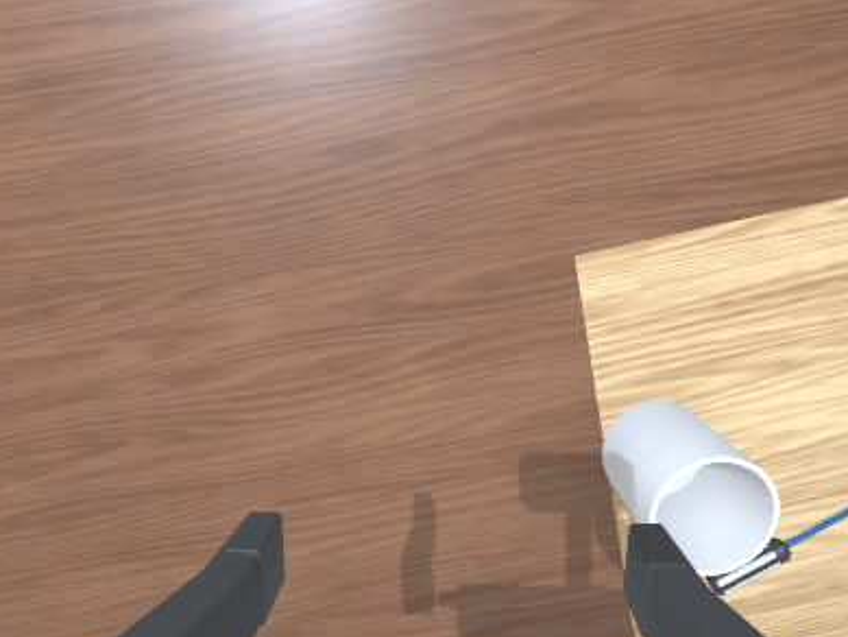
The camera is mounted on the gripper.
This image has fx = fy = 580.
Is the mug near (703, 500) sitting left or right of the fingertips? With the gripper as reference, the mug near (703, 500) sits to the right.
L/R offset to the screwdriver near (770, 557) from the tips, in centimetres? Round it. The arm's lateral step to align the jaws with the screwdriver near (770, 557) is 21 cm right.
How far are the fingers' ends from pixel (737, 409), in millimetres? The Euclidean distance from the gripper fingertips to pixel (737, 409) is 279 mm.
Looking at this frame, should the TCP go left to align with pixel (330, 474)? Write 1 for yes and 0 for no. 1
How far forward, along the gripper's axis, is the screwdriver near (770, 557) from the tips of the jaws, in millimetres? To be level with the screwdriver near (770, 557), the gripper must still advance 195 mm.
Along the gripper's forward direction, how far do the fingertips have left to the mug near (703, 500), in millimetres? Measured along the approach axis, the fingertips are short of the mug near (703, 500) by 182 mm.
